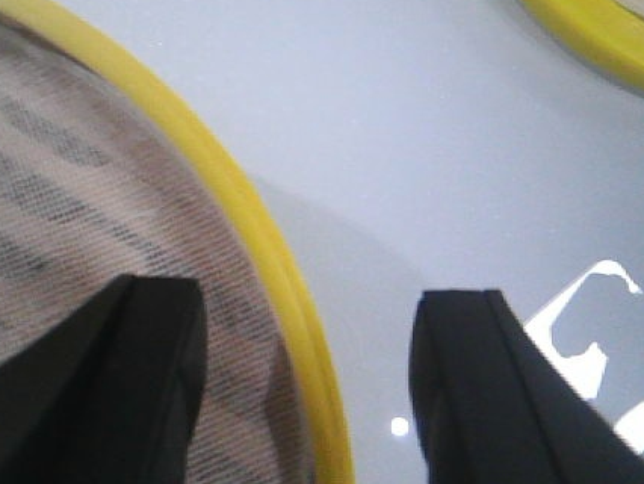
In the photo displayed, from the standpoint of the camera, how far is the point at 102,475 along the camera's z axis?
0.258ft

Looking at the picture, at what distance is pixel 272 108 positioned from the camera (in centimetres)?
26.1

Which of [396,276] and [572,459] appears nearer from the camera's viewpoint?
[572,459]

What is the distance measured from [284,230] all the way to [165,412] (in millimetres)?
173

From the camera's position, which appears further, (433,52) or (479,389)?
(433,52)

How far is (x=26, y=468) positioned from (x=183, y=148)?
0.127m

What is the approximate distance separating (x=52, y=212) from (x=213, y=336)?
0.058 m

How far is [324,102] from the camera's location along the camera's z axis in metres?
0.263

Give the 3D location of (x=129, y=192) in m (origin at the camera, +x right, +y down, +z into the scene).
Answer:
(-0.056, -0.014, 0.214)

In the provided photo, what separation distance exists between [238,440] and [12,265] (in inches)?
3.18

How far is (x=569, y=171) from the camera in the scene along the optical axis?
26.8 centimetres

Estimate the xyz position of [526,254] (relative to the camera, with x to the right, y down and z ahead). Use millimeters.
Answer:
(72, 4, 265)

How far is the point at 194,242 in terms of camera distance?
0.214 metres

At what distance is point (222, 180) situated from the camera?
0.193 metres

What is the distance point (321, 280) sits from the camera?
25.9cm

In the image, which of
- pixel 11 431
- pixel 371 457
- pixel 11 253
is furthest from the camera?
pixel 371 457

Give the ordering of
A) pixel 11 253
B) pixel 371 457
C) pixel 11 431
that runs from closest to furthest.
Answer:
pixel 11 431 < pixel 11 253 < pixel 371 457

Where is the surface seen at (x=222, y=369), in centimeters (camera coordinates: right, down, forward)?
(-2.8, 3.6, 21.8)

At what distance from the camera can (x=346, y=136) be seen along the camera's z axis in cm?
26.3

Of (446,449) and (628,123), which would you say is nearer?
(446,449)

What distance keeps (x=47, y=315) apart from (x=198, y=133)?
69mm

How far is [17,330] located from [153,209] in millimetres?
50

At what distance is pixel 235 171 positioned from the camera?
0.197 m
